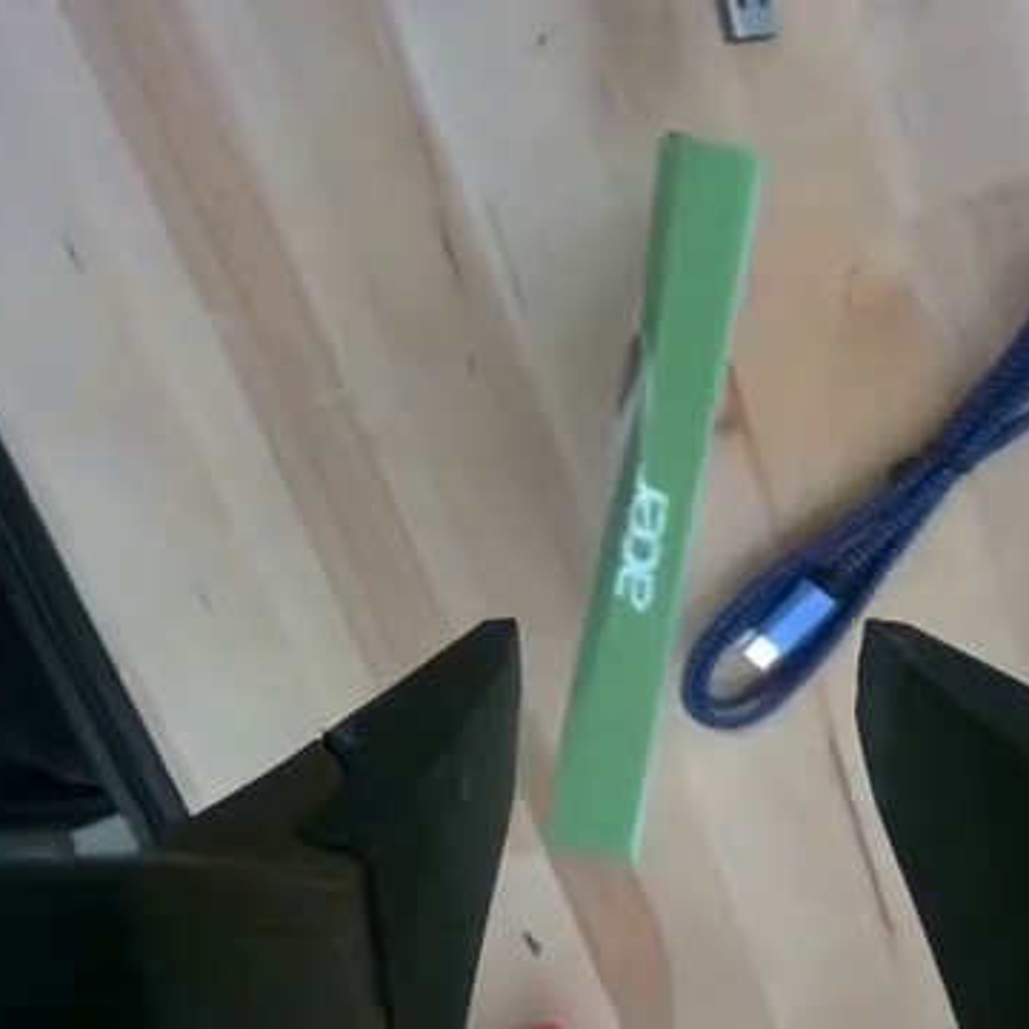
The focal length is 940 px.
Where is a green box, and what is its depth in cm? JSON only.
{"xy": [658, 501], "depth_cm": 13.9}
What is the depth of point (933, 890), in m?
0.09
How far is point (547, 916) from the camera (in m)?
0.26
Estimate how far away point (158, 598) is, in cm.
24.7
